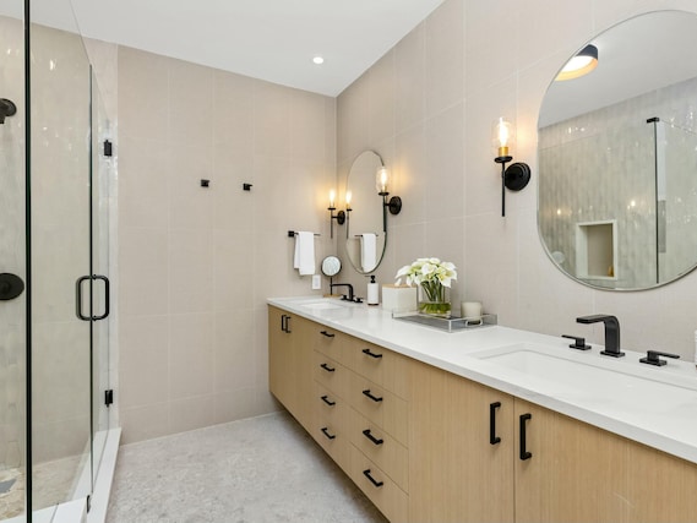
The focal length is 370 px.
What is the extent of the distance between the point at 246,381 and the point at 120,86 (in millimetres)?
2245

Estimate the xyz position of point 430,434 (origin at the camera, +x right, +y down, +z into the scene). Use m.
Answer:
(0.28, 0.58, 1.25)

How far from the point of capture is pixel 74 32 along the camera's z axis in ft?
5.71

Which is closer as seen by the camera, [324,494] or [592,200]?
[592,200]

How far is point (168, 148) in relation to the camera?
256cm

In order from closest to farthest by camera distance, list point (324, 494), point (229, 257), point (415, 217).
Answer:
point (324, 494) < point (415, 217) < point (229, 257)

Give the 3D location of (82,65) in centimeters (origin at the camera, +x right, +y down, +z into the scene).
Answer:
(-137, -101, 188)

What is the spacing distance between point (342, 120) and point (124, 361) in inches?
96.4

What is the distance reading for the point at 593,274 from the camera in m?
1.40

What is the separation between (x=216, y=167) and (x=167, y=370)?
1.49m

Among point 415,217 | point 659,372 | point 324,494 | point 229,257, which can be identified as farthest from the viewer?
point 229,257

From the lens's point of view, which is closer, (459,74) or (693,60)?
(693,60)

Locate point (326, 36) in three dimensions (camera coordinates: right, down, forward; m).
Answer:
(-0.14, -1.45, 2.36)

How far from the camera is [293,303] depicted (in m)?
2.71

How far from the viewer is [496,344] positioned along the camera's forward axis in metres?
1.39

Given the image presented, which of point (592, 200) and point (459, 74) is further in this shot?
point (459, 74)

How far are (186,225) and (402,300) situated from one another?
1.62 m

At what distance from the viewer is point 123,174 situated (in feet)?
7.93

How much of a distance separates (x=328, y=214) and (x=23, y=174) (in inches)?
86.4

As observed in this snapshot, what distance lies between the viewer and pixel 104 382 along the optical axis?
2321 mm

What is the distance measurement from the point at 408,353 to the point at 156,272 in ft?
6.42

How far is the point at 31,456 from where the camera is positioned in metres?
1.14

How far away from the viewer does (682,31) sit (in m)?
1.18
